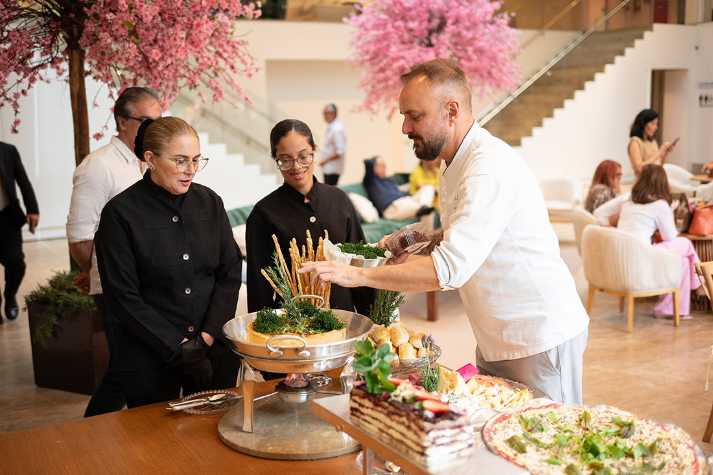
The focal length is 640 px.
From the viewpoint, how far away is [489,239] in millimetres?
1695

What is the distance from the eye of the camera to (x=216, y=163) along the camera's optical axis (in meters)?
9.56

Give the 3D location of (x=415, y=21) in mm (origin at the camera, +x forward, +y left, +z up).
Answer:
(6707, -620, 2259)

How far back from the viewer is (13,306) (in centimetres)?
585

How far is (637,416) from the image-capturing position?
1522mm

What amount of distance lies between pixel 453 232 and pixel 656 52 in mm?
10481

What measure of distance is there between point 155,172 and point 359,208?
16.4 feet

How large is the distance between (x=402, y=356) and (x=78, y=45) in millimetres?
2730

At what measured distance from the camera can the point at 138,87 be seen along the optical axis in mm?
3096

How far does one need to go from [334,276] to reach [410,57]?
5.45 meters

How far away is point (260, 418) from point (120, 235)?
766 millimetres

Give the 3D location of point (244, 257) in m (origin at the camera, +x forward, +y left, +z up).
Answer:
(5.04, 0.88, -0.16)

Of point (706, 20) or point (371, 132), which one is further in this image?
point (371, 132)

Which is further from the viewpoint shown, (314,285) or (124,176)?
(124,176)

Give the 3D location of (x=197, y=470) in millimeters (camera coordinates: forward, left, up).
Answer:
(1566, 388, -569)

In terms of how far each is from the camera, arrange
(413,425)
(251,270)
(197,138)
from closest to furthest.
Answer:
(413,425) < (197,138) < (251,270)

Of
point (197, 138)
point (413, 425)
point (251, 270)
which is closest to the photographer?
point (413, 425)

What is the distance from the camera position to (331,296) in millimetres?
2510

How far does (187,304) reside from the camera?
2.17m

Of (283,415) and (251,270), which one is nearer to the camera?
(283,415)

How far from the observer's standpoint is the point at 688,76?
927cm

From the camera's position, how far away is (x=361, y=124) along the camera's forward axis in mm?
13430

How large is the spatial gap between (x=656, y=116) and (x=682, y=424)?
483 centimetres
